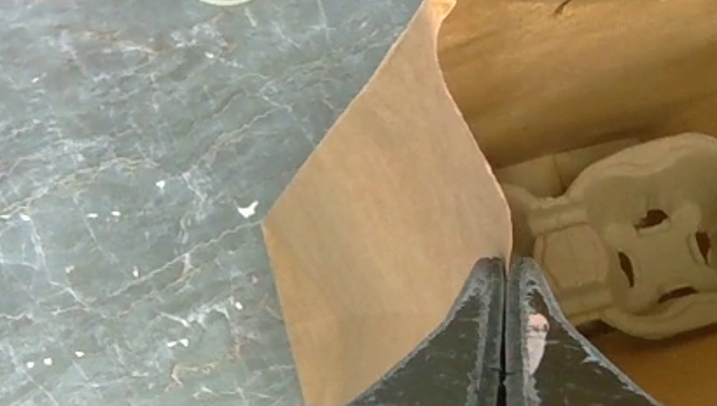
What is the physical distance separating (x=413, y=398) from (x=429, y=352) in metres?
0.015

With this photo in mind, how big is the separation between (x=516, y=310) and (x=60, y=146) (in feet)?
1.185

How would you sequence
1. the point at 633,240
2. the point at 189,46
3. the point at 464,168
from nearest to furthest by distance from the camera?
the point at 464,168 < the point at 633,240 < the point at 189,46

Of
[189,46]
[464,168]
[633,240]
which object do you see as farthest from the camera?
[189,46]

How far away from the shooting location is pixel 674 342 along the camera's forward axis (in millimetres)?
365

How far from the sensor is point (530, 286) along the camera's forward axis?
0.124 m

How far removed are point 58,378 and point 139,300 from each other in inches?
1.96

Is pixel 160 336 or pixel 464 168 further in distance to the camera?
pixel 160 336

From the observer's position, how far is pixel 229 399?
41.2cm

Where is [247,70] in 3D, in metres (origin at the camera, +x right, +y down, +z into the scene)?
(-0.061, -0.076, 0.453)

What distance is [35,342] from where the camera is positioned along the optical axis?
40.4cm

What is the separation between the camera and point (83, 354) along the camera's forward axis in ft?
1.332

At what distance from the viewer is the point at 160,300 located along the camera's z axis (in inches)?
16.43

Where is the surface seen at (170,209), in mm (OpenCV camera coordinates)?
(-96, 3, 429)

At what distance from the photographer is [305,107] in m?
0.455

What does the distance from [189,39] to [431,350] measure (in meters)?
0.383

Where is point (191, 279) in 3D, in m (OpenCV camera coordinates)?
(-0.084, 0.039, 0.422)

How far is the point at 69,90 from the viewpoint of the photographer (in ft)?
1.424

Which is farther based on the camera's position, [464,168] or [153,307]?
[153,307]

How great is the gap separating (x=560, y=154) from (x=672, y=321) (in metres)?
0.106

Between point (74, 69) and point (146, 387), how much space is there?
17.2 centimetres

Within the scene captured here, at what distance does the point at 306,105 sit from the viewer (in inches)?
17.93
